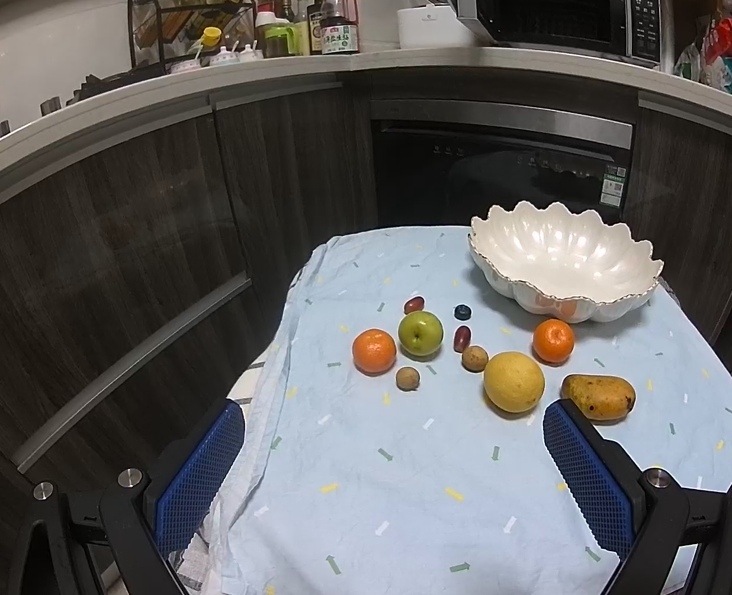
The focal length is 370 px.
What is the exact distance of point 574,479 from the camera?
0.257ft

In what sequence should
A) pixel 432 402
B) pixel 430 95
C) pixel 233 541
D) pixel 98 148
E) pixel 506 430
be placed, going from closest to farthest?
pixel 233 541 → pixel 506 430 → pixel 432 402 → pixel 98 148 → pixel 430 95

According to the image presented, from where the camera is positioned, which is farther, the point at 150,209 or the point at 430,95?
the point at 430,95

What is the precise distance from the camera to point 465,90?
0.636m

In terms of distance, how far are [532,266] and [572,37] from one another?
2.036ft

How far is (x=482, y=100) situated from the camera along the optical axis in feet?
2.064

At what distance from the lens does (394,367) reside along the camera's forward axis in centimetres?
37.7

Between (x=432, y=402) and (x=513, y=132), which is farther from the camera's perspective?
(x=513, y=132)

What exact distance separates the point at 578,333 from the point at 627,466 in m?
0.376

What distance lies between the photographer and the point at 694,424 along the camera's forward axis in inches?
9.39

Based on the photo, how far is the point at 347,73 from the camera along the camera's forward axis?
73.5cm

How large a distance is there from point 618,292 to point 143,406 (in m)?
0.782

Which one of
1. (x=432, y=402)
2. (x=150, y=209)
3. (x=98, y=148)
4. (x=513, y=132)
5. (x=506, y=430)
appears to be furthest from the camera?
(x=513, y=132)

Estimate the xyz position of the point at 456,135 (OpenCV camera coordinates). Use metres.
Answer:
(0.188, -0.348, 0.706)

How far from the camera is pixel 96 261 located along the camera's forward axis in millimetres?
419

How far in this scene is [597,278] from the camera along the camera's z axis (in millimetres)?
465

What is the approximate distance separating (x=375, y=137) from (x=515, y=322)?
1.969ft

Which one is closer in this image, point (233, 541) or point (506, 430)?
point (233, 541)

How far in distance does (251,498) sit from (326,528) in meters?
0.069

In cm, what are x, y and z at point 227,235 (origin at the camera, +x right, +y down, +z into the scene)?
(-25.4, -11.1, 62.3)

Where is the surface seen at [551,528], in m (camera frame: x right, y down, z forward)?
(0.135, 0.175, 0.206)

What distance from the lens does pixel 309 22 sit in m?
0.790

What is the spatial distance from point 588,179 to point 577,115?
13.1 cm
